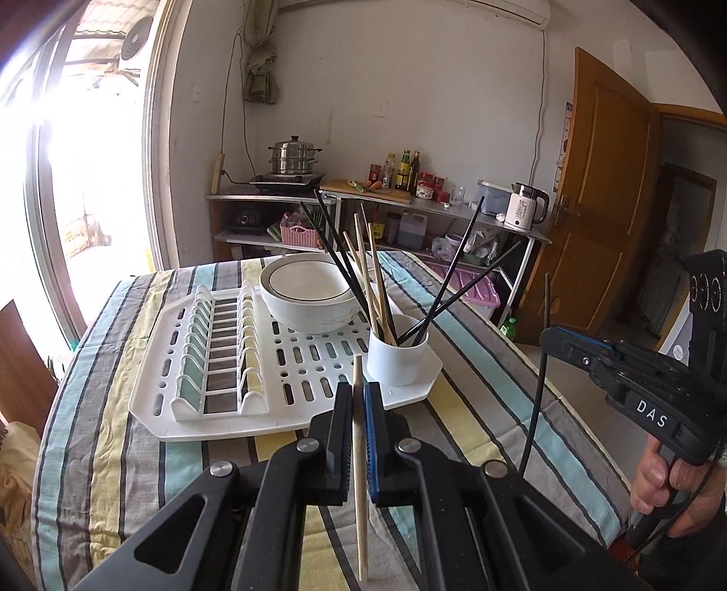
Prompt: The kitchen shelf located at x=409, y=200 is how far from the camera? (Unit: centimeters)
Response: 120.9 centimeters

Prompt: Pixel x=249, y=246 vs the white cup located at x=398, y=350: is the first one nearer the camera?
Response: no

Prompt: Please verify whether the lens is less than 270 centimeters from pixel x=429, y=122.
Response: yes

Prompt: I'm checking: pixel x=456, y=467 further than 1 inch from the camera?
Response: yes

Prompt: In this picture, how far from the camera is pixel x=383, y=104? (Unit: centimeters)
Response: 131.2 centimeters

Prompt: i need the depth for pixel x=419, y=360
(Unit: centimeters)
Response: 31.8 centimeters

